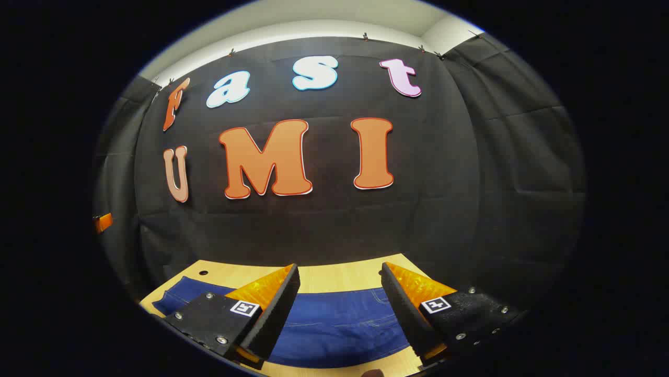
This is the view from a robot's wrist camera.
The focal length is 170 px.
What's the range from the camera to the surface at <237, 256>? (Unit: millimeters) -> Its depth is about 604 mm.
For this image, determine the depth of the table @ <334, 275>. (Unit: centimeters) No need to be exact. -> About 57 cm.
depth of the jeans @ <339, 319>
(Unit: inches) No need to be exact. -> Looks like 12 in.
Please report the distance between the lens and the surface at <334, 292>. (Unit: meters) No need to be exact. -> The surface at <334, 292> sits about 0.45 m away.
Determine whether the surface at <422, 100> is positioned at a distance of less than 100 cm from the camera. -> Yep
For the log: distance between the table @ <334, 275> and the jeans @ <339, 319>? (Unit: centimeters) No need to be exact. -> About 26 cm.
